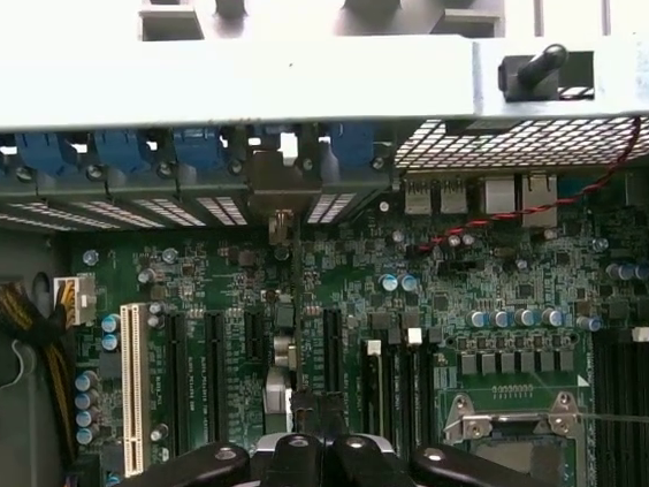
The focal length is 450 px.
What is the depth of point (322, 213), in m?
0.191
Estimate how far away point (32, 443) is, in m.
0.209
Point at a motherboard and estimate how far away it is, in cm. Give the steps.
Pixel: (456, 340)
Endpoints: (76, 357), (639, 339)
Span in pixels = √((639 − 76)² + (357 − 339)²) = 563 px
Actual span ≈ 28.8 cm
Depth = focal length × actual span ÷ span in pixels = 450 × 28.8 ÷ 563 = 23.0 cm
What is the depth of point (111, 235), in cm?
23.8
